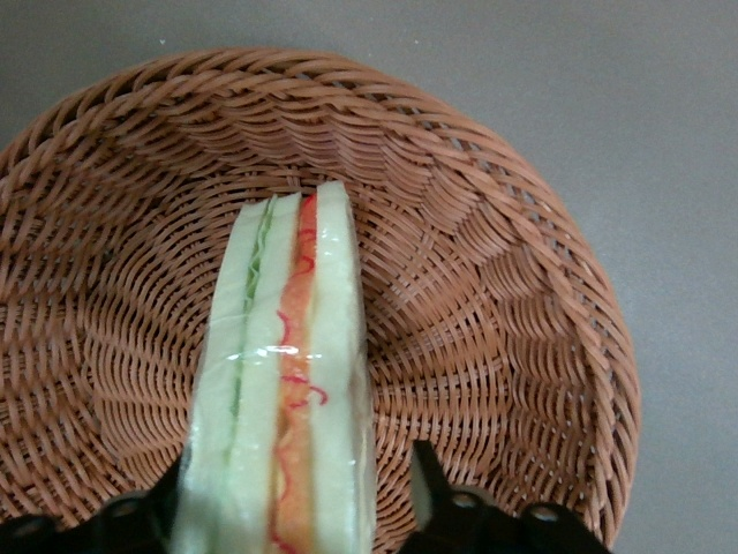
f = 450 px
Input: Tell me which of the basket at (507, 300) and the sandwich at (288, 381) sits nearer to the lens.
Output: Should be the sandwich.
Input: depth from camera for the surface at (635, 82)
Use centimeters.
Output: The camera is 19 centimeters from the surface at (635, 82).
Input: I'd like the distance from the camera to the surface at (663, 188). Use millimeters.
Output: The camera is 196 millimeters from the surface at (663, 188).
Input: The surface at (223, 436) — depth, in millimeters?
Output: Somewhere near 126 millimeters.
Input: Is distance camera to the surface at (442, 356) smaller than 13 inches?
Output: yep
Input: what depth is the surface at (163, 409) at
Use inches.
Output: I'd estimate 9 inches.
